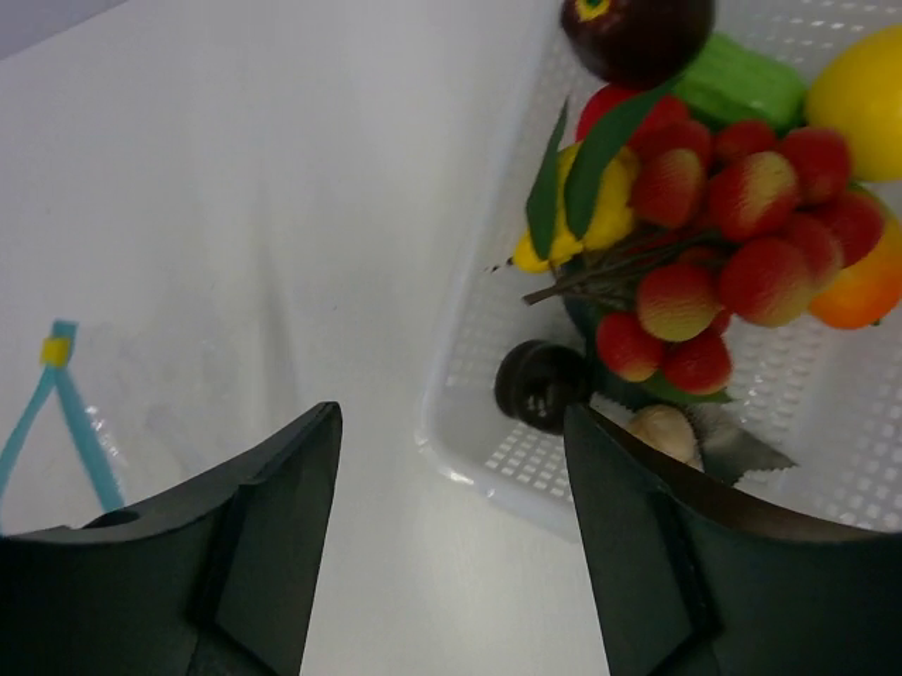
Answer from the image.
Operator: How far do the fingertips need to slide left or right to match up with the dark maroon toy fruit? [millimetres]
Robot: right by 96 mm
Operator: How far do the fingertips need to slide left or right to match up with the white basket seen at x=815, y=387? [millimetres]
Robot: right by 231 mm
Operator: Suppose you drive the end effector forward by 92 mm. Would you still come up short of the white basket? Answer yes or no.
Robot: yes
